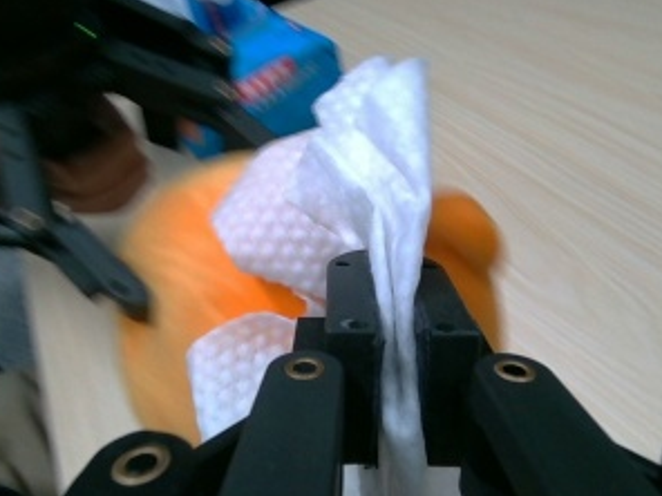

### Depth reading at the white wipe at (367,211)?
105 mm.

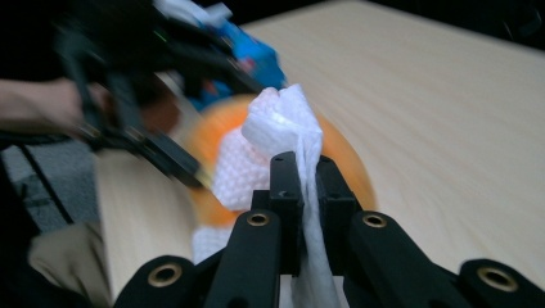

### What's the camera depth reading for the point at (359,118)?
Depth: 330 mm.

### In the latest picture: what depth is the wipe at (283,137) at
Roughly 113 mm.

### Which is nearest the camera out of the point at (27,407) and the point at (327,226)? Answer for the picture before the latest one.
The point at (327,226), I think.

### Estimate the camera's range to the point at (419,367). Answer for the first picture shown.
The camera is 82 mm from the point at (419,367).

